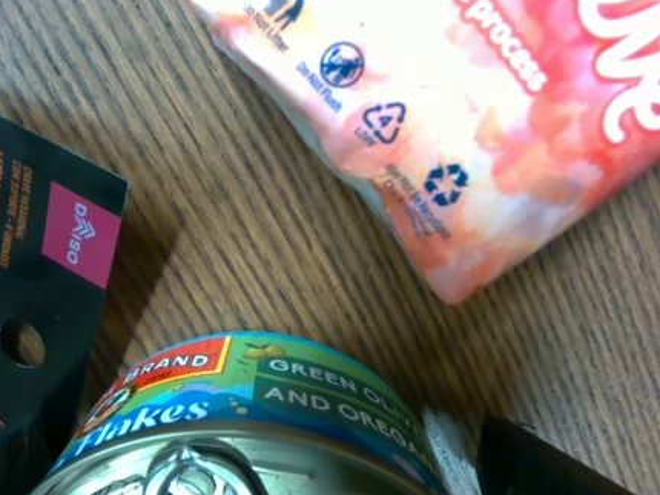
To face the can seen at (249, 435) head-on, the hand should translate 0.001m left and 0.024m up.
To be in line with the packet seen at (488, 100), the fingertips should slide 0.023m right.
The can seen at (249, 435) appears at a camera distance of 0.063m.
